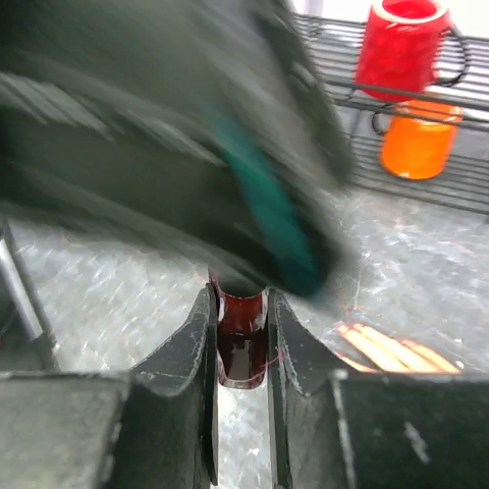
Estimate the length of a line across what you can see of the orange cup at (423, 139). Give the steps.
Physical span: about 8.5 cm
Edges: (389, 127), (449, 149)
Span in pixels = sqrt((449 - 389)^2 + (149 - 127)^2) = 64 px
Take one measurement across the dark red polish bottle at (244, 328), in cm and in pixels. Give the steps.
Physical span: about 1.4 cm
Edges: (217, 331), (265, 326)
Span in pixels = sqrt((265 - 217)^2 + (331 - 326)^2) = 48 px
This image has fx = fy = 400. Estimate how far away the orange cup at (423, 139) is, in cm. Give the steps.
Distance = focal length * physical span / span in pixels = 400 * 8.5 / 64 = 53.1 cm
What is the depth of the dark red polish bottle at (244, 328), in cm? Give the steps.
Distance = focal length * physical span / span in pixels = 400 * 1.4 / 48 = 11.7 cm
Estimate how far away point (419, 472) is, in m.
0.030
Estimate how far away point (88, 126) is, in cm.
7.1
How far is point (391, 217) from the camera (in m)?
0.540
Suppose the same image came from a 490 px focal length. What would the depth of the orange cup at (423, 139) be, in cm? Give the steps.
Distance = focal length * physical span / span in pixels = 490 * 8.5 / 64 = 65.1 cm
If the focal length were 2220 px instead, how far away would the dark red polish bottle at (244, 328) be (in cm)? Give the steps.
Distance = focal length * physical span / span in pixels = 2220 * 1.4 / 48 = 64.8 cm
